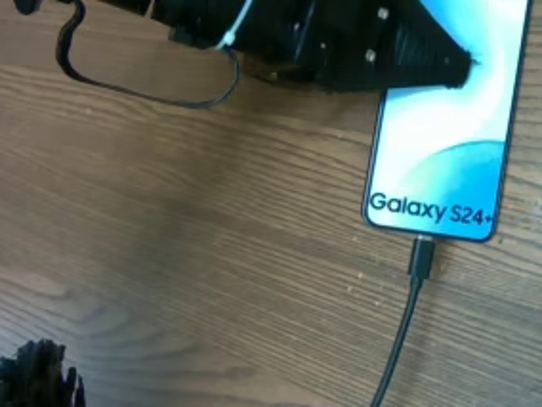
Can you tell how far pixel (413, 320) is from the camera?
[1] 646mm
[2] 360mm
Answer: [2]
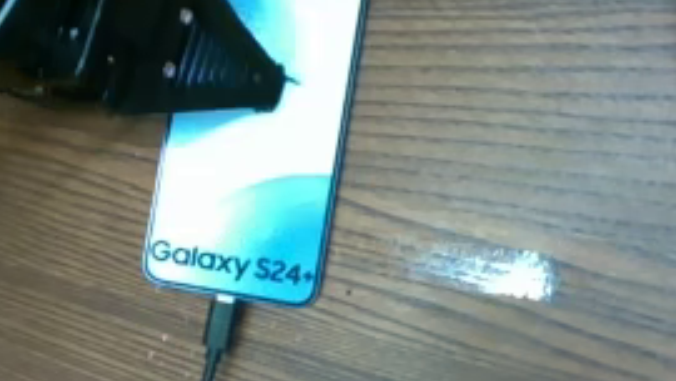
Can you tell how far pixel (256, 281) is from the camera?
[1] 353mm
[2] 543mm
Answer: [1]
